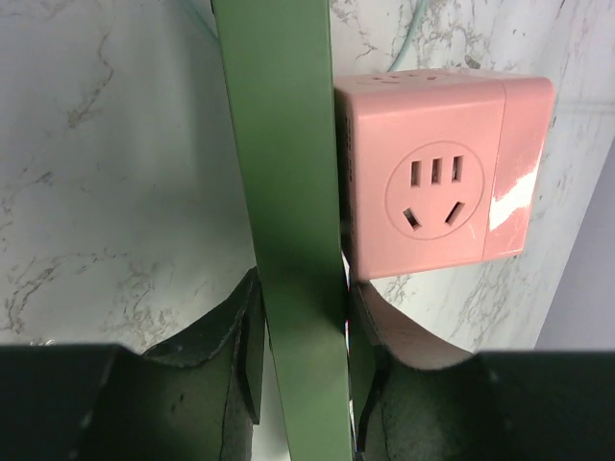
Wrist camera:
Q: How far off is the spot at pixel <256, 45> from whoever took this picture?
1. 15.4 cm 2. 8.8 cm
A: 2
Q: the spot at pixel <55, 102> vs the spot at pixel <208, 129>, which is further away
1. the spot at pixel <55, 102> 2. the spot at pixel <208, 129>
A: 2
Q: How far do you reckon the spot at pixel <298, 218> is from the spot at pixel <213, 317>?
1. 2.0 cm 2. 3.6 cm
A: 2
Q: What depth does the camera see the spot at pixel <298, 218> at?
1. 5.1 cm 2. 11.0 cm 3. 51.4 cm 4. 23.8 cm
A: 2
Q: Distance of the spot at pixel <213, 317> from the lens?
1. 9.6 cm 2. 20.7 cm 3. 4.4 cm
A: 1
Q: I'd like to know the distance between the spot at pixel <160, 60> and the spot at pixel <208, 129>.
1. 5.2 cm 2. 2.7 cm 3. 9.8 cm
A: 2
